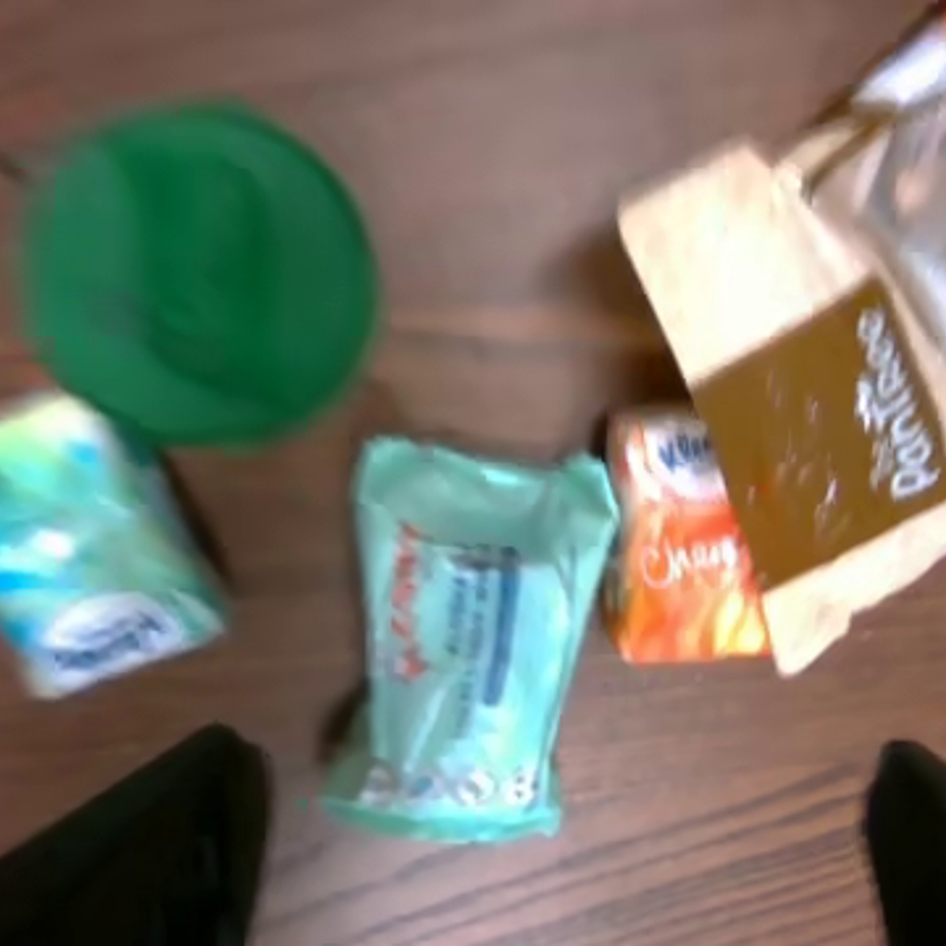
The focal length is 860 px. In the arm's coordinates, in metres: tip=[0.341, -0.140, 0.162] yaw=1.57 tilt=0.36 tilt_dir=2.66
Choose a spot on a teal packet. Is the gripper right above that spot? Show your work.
Teal packet: at (487, 534)
Where the gripper would land: (470, 523)
Offset right in the image ≈ 0.004 m
Offset up in the image ≈ -0.003 m
Image right, in the arm's axes = (cos(yaw), sin(yaw)) = (cos(1.57), sin(1.57)) = (0.001, 1.000)
Image up, in the arm's axes = (-sin(yaw), cos(yaw)) = (-1.000, 0.001)
Move = offset right × image right + offset up × image up = 0.004 × (0.001, 1.000) + (-0.003) × (-1.000, 0.001) = (0.003, 0.004) m
Target = tip + move = (0.341, -0.140) + (0.003, 0.004) = (0.344, -0.136) m
Distance to move = √(0.003² + 0.004²) = 0.005 m
Lined up (within 0.02 m)? 0.005 < 0.02, so yes
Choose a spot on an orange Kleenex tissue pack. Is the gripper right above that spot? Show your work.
Orange Kleenex tissue pack: at (684, 592)
Where the gripper would land: (470, 523)
Offset right in the image ≈ 0.060 m
Offset up in the image ≈ -0.021 m
Image right, in the arm's axes = (cos(yaw), sin(yaw)) = (cos(1.57), sin(1.57)) = (0.001, 1.000)
Image up, in the arm's axes = (-sin(yaw), cos(yaw)) = (-1.000, 0.001)
Move = offset right × image right + offset up × image up = 0.060 × (0.001, 1.000) + (-0.021) × (-1.000, 0.001) = (0.021, 0.060) m
Target = tip + move = (0.341, -0.140) + (0.021, 0.060) = (0.362, -0.080) m
Distance to move = √(0.021² + 0.060²) = 0.064 m
Lined up (within 0.02 m)? 0.064 ≥ 0.02, so no
